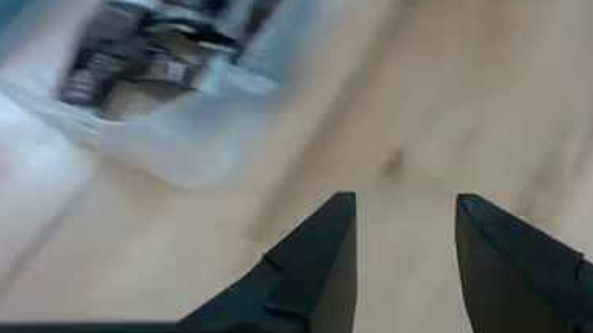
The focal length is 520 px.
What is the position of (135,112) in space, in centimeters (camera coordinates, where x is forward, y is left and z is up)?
(30.6, 9.0, 3.1)

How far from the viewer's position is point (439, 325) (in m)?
0.223

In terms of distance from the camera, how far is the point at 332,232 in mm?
85

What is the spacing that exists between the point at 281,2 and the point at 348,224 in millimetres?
238

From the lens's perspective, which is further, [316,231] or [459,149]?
[459,149]

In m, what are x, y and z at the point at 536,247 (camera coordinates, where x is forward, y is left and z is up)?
(0.076, -0.037, -0.012)

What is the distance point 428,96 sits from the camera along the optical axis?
27.5 centimetres

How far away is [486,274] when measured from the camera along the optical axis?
8.4 cm

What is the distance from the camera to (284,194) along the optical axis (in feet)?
0.871

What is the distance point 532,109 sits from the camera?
0.259 meters

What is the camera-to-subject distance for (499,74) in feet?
0.894

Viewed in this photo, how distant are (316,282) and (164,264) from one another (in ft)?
0.676

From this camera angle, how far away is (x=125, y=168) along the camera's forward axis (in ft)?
0.956

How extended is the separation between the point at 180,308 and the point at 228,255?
0.031 metres

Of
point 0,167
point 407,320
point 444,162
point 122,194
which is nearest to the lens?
point 407,320

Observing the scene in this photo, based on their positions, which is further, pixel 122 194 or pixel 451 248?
pixel 122 194

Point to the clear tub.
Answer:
(250,106)

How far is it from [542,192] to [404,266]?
0.248ft
